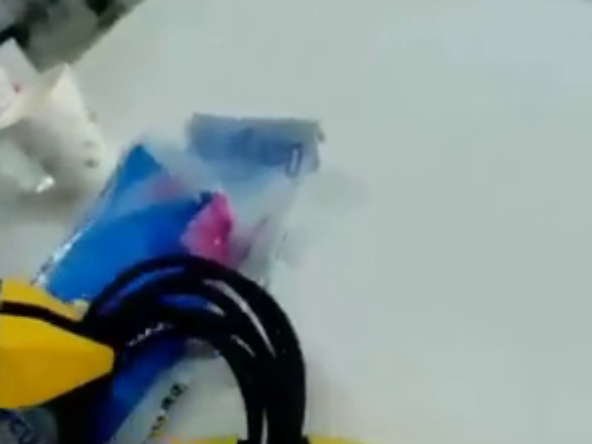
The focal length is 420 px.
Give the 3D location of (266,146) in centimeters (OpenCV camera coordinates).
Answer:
(-1.4, -3.6, 20.0)

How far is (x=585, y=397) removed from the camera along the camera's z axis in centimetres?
10.6

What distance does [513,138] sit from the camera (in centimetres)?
18.4

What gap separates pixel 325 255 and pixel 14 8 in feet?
16.26

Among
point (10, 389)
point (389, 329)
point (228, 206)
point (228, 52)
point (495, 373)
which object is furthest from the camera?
point (228, 52)

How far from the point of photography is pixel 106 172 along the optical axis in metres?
0.28

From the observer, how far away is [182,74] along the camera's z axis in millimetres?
350

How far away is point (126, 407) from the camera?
14.9 centimetres

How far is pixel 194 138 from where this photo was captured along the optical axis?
0.779 ft

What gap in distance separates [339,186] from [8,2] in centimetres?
494.0

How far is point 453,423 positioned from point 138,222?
0.511ft

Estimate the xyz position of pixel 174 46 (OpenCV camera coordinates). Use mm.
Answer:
(-127, -189, 410)

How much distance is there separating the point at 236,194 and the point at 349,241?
57mm

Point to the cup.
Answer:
(58, 128)

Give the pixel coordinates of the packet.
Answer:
[182, 229]

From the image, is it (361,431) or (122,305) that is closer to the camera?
(361,431)

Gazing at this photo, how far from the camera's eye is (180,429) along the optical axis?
0.455ft

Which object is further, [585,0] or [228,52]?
[228,52]

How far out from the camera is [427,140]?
0.20 m
